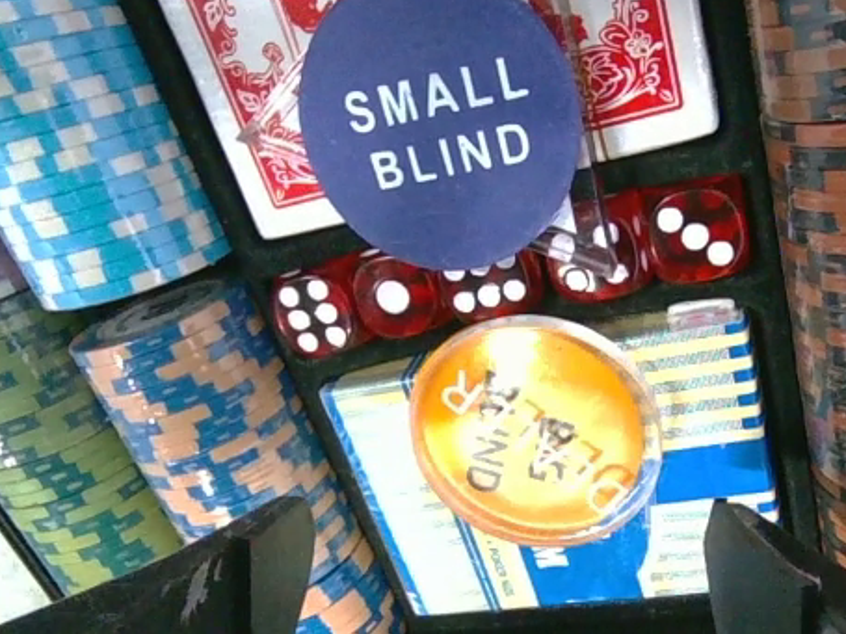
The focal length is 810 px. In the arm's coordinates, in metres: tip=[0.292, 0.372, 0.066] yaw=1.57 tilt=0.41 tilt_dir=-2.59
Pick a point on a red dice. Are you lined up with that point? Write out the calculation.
Red dice: at (396, 292)
Spot straight below the gripper: (531, 464)
Offset right in the image ≈ -0.028 m
Offset up in the image ≈ 0.032 m
Image right, in the arm's axes = (cos(yaw), sin(yaw)) = (cos(1.57), sin(1.57)) = (0.001, 1.000)
Image up, in the arm's axes = (-sin(yaw), cos(yaw)) = (-1.000, 0.001)
Move = offset right * image right + offset up * image up = -0.028 * (0.001, 1.000) + 0.032 * (-1.000, 0.001) = (-0.032, -0.028) m
Goal = tip + move = (0.292, 0.372) + (-0.032, -0.028) = (0.260, 0.344) m
Distance to move = sqrt((-0.032)^2 + (-0.028)^2) = 0.043 m
Lined up (within 0.02 m)? 0.043 >= 0.02, so no
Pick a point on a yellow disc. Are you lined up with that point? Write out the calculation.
Yellow disc: at (534, 408)
Spot straight below the gripper: (531, 464)
Offset right in the image ≈ 0.000 m
Offset up in the image ≈ 0.013 m
Image right, in the arm's axes = (cos(yaw), sin(yaw)) = (cos(1.57), sin(1.57)) = (0.001, 1.000)
Image up, in the arm's axes = (-sin(yaw), cos(yaw)) = (-1.000, 0.001)
Move = offset right * image right + offset up * image up = 0.000 * (0.001, 1.000) + 0.013 * (-1.000, 0.001) = (-0.013, 0.000) m
Goal = tip + move = (0.292, 0.372) + (-0.013, 0.000) = (0.279, 0.372) m
Distance to move = sqrt((-0.013)^2 + 0.000^2) = 0.013 m
Lined up (within 0.02 m)? 0.013 < 0.02, so yes
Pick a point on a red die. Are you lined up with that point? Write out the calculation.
Red die: at (698, 240)
Spot straight below the gripper: (531, 464)
Offset right in the image ≈ 0.028 m
Offset up in the image ≈ 0.046 m
Image right, in the arm's axes = (cos(yaw), sin(yaw)) = (cos(1.57), sin(1.57)) = (0.001, 1.000)
Image up, in the arm's axes = (-sin(yaw), cos(yaw)) = (-1.000, 0.001)
Move = offset right * image right + offset up * image up = 0.028 * (0.001, 1.000) + 0.046 * (-1.000, 0.001) = (-0.046, 0.028) m
Goal = tip + move = (0.292, 0.372) + (-0.046, 0.028) = (0.246, 0.400) m
Distance to move = sqrt((-0.046)^2 + 0.028^2) = 0.054 m
Lined up (within 0.02 m)? 0.054 >= 0.02, so no
